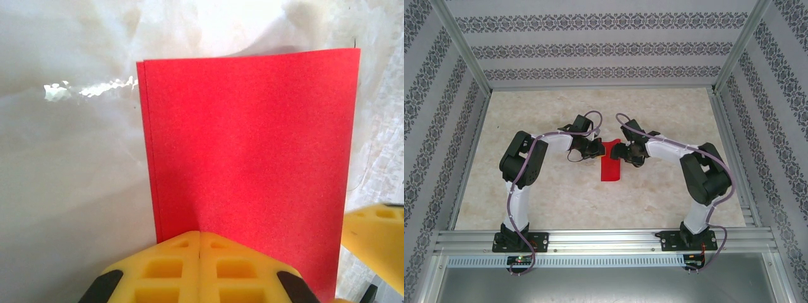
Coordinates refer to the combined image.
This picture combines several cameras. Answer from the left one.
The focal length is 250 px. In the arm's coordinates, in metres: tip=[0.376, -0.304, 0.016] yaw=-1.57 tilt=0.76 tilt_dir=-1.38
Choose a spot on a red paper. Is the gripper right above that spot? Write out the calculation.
Red paper: pixel (252, 145)
Spot straight below the gripper: (196, 241)
Offset right in the image: about 0.020 m
Offset up in the image: about 0.036 m
Image right, in the arm's axes = (cos(yaw), sin(yaw)) = (cos(-1.57), sin(-1.57)) = (0.001, -1.000)
Image up, in the arm's axes = (-sin(yaw), cos(yaw)) = (1.000, 0.001)
Move = offset right * image right + offset up * image up = 0.020 * (0.001, -1.000) + 0.036 * (1.000, 0.001) = (0.036, -0.020) m
Target = tip + move = (0.376, -0.304) + (0.036, -0.020) = (0.412, -0.324) m
Length of the move = sqrt(0.036^2 + (-0.020)^2) = 0.041 m
Lined up (within 0.02 m)? 0.041 >= 0.02, so no
